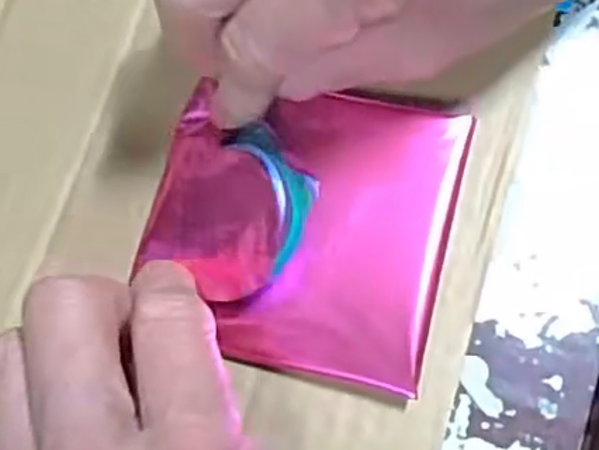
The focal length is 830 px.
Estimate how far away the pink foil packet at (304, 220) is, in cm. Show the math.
Edge pixels: (152, 204), (443, 265)
True size ~ 9.0 cm
Size in the image = sqrt((443 - 152)**2 + (265 - 204)**2) = 297 px
Distance = focal length * true size / size in the image = 830 * 9.0 / 297 = 25.2 cm
